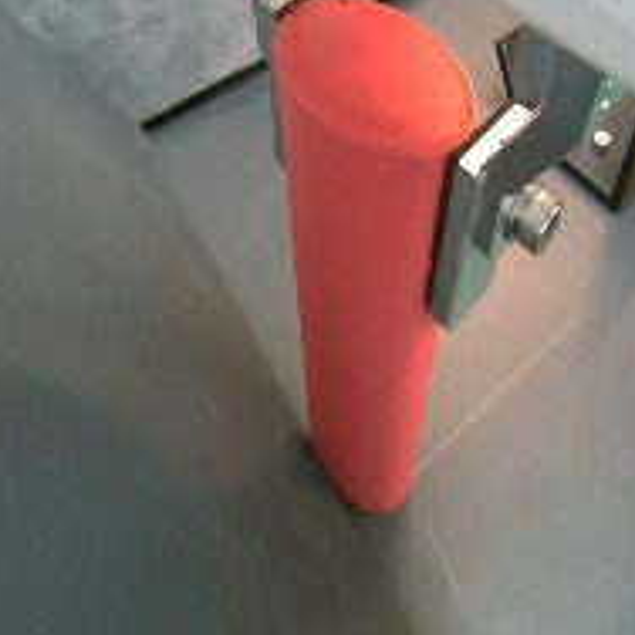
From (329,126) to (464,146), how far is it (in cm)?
2.9

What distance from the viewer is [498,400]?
0.25m

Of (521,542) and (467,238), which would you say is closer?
(467,238)

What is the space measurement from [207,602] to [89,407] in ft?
0.19

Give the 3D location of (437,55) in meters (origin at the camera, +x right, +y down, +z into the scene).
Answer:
(0.029, -0.048, 0.127)

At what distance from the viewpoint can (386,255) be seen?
124mm

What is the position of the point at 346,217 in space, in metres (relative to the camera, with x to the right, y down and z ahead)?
(0.007, -0.017, 0.121)

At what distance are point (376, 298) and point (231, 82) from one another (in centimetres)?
29.5

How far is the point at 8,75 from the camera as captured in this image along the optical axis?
0.891 feet

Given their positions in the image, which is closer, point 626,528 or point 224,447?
point 224,447

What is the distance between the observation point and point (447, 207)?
0.391 feet

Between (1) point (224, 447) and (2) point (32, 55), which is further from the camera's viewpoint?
(2) point (32, 55)

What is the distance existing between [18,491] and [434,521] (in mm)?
158

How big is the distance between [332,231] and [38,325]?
0.339 ft

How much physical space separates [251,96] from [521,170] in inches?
11.94

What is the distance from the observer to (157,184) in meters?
0.31

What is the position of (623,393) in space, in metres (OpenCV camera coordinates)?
(0.146, 0.027, 0.245)

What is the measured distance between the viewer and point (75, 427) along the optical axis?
15.4cm

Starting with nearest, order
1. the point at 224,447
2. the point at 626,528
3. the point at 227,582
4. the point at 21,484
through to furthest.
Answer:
the point at 21,484 < the point at 227,582 < the point at 224,447 < the point at 626,528

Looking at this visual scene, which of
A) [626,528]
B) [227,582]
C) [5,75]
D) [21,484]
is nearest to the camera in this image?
[21,484]

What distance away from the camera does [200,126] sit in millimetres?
367

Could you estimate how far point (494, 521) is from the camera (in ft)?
0.73

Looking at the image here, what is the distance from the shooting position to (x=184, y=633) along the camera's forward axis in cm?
13.3
